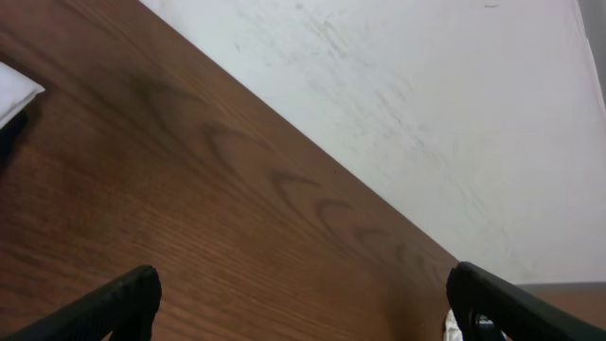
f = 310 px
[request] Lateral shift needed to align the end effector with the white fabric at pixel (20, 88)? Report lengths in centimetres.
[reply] Approximately 19.0 centimetres left.
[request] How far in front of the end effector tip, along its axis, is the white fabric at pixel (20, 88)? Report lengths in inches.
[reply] Close to 5.3 inches.
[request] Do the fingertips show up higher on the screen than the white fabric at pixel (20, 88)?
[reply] No.
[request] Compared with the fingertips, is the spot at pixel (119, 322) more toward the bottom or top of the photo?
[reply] The spot at pixel (119, 322) is closer to the bottom edge than the fingertips.
